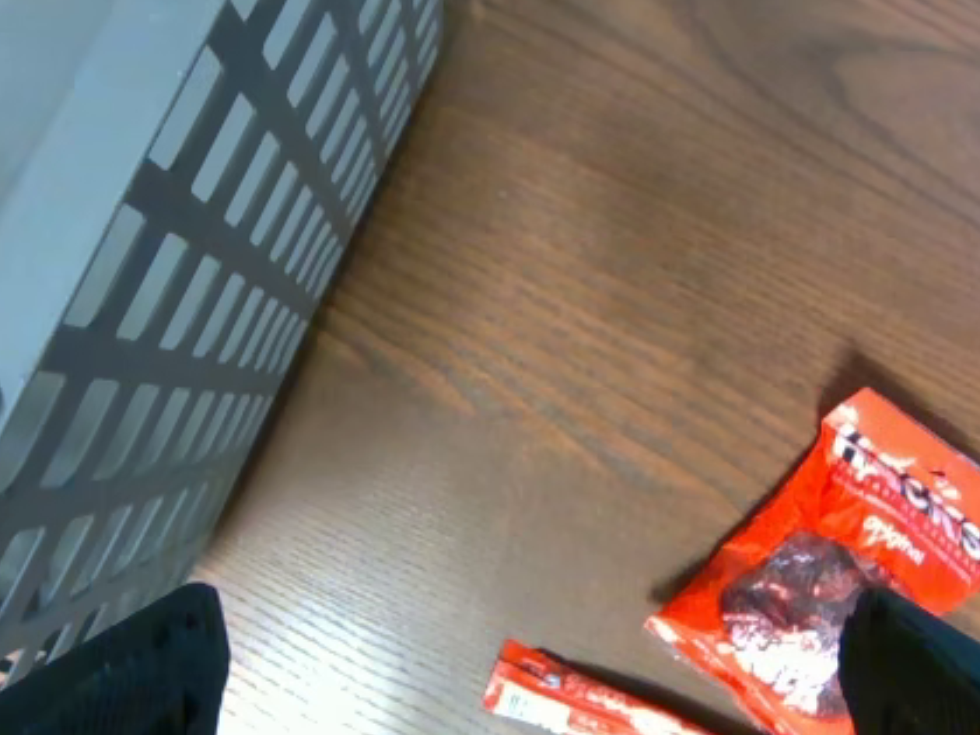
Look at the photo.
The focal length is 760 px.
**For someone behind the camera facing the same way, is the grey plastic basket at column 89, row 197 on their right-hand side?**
no

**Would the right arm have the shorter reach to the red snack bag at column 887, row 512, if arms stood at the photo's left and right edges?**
yes

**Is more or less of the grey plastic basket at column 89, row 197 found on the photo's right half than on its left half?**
less

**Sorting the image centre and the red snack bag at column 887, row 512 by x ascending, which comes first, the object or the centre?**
the centre

